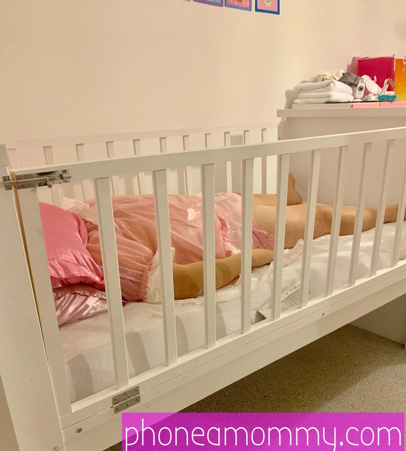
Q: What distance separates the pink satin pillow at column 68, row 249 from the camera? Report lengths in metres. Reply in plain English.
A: The camera sees the pink satin pillow at column 68, row 249 at a depth of 2.25 m.
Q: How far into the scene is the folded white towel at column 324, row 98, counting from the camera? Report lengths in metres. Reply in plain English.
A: In camera coordinates, the folded white towel at column 324, row 98 has a depth of 3.56 m.
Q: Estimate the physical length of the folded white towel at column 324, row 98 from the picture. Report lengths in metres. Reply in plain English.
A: Measured end to end, the folded white towel at column 324, row 98 is approximately 0.35 m.
